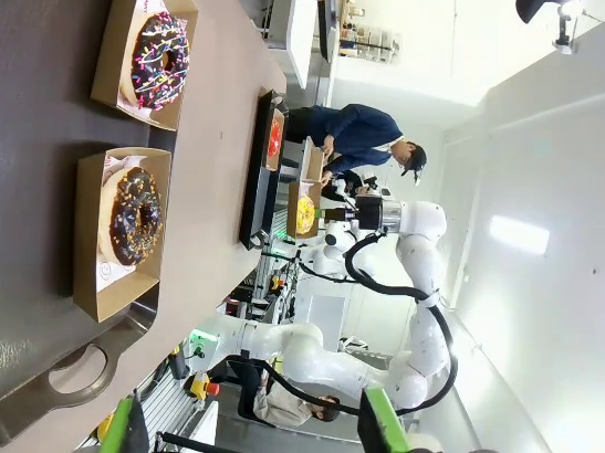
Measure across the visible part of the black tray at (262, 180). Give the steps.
Actual size ≈ 40.4 cm
Opposite edges: (251, 248), (276, 92)
Size in pixels = √((276 - 251)² + (248 - 92)²) = 158 px
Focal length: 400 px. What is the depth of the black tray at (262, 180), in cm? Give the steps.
Depth = focal length × actual size / size in pixels = 400 × 40.4 / 158 = 102.3 cm
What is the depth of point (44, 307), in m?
0.297
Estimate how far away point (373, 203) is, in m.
0.959
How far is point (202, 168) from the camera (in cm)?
63.8
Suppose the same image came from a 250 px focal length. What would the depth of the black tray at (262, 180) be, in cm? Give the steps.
Depth = focal length × actual size / size in pixels = 250 × 40.4 / 158 = 63.9 cm
